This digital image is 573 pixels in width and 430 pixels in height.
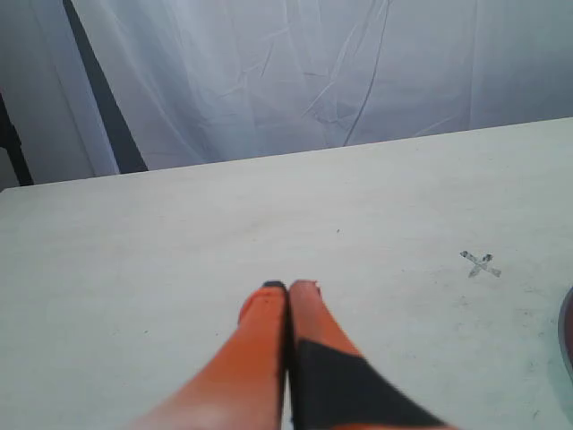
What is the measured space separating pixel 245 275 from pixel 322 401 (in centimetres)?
38.3

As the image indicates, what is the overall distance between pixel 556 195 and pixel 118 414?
0.493 meters

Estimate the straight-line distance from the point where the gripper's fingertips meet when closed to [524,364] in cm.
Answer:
27.4

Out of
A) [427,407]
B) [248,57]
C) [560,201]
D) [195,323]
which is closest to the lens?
[427,407]

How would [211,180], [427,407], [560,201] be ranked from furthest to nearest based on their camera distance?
[211,180] > [560,201] > [427,407]

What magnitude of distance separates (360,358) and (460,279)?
35.5 centimetres

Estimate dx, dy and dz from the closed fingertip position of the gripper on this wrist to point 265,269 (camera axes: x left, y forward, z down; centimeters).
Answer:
(2.1, 32.9, 4.3)

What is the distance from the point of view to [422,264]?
0.425m

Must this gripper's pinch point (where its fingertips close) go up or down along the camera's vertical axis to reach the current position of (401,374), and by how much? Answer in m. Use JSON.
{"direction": "down", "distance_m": 0.098}

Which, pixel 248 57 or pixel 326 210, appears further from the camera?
pixel 248 57

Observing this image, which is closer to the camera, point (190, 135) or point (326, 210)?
point (326, 210)

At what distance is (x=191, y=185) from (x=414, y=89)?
0.448m

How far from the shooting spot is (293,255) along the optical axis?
0.463 meters

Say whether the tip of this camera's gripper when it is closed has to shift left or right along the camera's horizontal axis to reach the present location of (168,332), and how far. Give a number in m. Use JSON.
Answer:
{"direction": "left", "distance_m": 0.102}

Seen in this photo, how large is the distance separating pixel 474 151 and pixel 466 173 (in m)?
0.074

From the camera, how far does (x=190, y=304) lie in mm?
414

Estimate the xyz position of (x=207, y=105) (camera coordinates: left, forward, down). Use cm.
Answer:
(14.3, 81.5, -16.6)

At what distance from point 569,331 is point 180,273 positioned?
0.344 m

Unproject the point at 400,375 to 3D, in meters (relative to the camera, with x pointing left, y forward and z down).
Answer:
(-0.084, 0.322, 0.131)

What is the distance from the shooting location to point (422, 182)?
0.572m

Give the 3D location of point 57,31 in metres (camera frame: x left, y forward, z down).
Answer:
(0.456, 0.895, -0.328)

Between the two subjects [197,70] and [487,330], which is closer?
[487,330]

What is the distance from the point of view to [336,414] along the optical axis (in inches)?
2.45

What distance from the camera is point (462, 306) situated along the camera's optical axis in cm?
37.1

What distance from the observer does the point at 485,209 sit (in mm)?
499

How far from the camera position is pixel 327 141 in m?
0.857

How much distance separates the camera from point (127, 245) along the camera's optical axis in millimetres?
516
